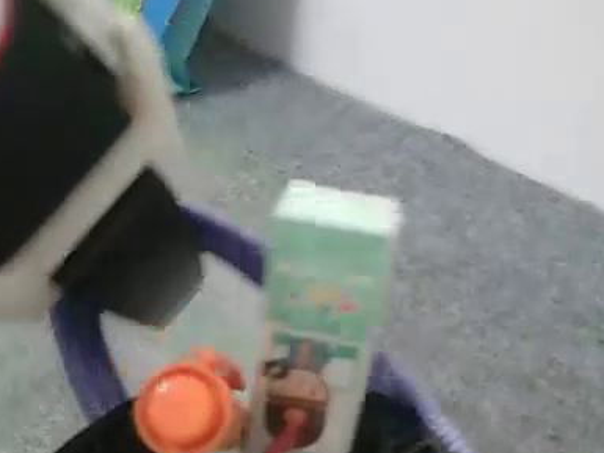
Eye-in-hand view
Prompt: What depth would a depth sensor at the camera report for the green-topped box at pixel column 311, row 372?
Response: approximately 11.0 cm

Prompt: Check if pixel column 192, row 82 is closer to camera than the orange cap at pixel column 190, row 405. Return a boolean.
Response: false

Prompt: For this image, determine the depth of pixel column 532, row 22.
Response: approximately 48.5 cm

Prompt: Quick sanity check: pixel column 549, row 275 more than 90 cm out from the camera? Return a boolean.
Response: false

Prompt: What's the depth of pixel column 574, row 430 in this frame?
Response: approximately 33.0 cm

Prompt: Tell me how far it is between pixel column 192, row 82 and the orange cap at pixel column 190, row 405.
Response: approximately 50.1 cm

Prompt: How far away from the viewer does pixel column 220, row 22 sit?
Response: approximately 68.0 cm

